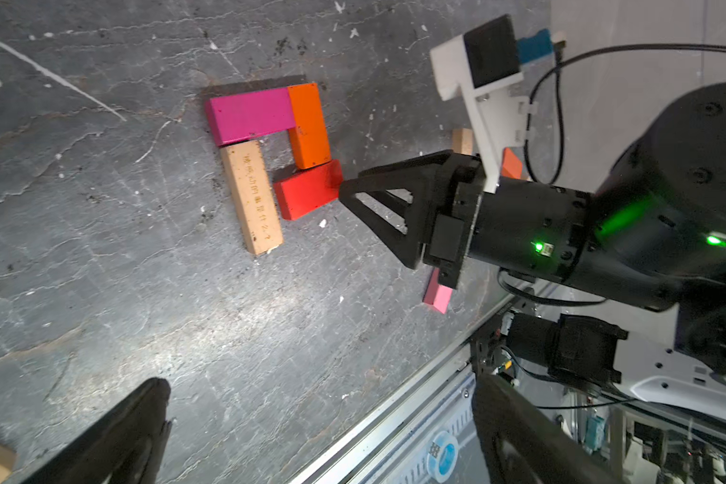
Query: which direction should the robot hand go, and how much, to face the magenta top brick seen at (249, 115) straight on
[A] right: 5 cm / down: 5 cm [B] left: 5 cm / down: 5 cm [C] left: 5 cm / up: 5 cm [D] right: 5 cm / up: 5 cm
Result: [C] left: 5 cm / up: 5 cm
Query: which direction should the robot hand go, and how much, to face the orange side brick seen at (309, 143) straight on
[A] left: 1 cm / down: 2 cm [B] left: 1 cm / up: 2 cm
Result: [B] left: 1 cm / up: 2 cm
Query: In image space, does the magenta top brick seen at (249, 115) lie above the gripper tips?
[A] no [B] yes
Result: [B] yes
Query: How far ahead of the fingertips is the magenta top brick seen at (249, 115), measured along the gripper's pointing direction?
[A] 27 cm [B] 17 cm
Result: [B] 17 cm
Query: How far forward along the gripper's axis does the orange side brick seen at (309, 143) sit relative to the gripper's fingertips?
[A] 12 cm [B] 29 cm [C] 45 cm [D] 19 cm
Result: [D] 19 cm
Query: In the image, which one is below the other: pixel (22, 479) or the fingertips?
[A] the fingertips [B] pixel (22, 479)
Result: [B] pixel (22, 479)
